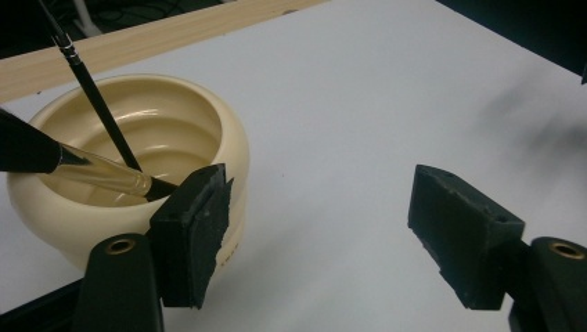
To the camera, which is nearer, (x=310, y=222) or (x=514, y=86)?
(x=310, y=222)

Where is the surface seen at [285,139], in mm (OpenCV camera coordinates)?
(-7, -25, 280)

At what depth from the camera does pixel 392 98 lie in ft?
1.126

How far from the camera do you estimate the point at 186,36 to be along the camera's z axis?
386mm

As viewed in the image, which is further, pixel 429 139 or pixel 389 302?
pixel 429 139

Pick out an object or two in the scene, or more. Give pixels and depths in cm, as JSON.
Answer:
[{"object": "thicker brush", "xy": [76, 165], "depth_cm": 12.1}, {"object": "thin black brush", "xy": [96, 101], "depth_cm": 13.9}]

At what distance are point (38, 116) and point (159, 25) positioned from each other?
0.313 m

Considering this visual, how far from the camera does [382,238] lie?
0.235 m

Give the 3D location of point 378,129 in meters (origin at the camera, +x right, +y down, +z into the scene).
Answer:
(0.087, -0.038, 0.309)

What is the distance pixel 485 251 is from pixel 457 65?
0.417m

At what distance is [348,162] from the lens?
27.5 centimetres

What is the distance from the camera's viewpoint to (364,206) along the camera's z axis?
0.820 feet

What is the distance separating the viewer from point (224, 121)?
0.484ft

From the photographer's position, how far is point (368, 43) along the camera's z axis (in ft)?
1.338

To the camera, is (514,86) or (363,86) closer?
(363,86)

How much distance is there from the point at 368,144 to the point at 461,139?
0.365 ft

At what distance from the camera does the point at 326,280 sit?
208 millimetres

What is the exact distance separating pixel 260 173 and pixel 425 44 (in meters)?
0.335
